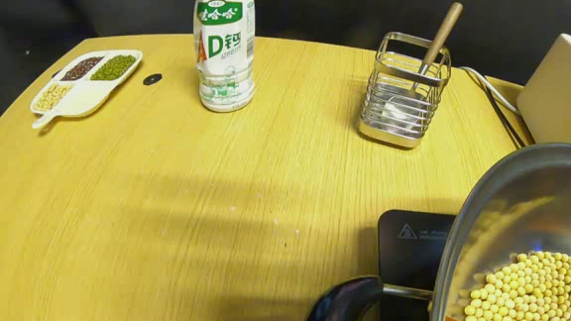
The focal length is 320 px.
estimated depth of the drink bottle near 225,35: 29.9 cm
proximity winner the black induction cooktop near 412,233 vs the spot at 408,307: The spot at 408,307
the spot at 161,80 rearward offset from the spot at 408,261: 25.1 cm
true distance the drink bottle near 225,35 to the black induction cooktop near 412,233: 27.1 cm
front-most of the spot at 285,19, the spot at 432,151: The spot at 432,151
